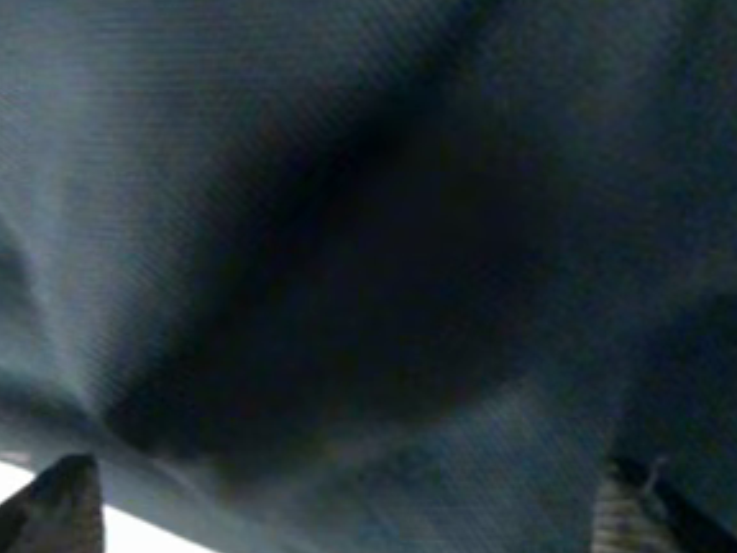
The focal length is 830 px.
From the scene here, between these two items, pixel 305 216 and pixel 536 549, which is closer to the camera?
pixel 305 216

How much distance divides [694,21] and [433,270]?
0.118 ft

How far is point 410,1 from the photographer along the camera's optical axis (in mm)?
75

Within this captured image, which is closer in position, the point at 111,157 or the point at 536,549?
the point at 111,157

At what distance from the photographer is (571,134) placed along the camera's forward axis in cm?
8.4

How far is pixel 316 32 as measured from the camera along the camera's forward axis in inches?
3.00

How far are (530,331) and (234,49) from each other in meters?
0.044

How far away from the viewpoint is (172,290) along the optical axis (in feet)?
0.292

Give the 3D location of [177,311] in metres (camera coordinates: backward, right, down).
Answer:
(-0.090, -0.021, 0.004)

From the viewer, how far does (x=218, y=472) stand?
3.94 inches

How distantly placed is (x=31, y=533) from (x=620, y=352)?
0.064 meters

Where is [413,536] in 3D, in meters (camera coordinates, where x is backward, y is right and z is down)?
(-0.106, 0.005, 0.032)

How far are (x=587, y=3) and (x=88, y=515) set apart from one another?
7.4 cm

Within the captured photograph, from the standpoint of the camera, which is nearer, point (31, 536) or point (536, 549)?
point (31, 536)

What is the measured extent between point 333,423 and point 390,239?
0.024m

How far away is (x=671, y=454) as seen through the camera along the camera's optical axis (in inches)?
4.02

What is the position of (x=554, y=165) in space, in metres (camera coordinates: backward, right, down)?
(-0.085, 0.019, -0.011)

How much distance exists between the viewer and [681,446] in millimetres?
102

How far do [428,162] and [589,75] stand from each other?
1.8 centimetres

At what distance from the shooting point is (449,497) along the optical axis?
103 mm

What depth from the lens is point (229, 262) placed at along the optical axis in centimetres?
8.8
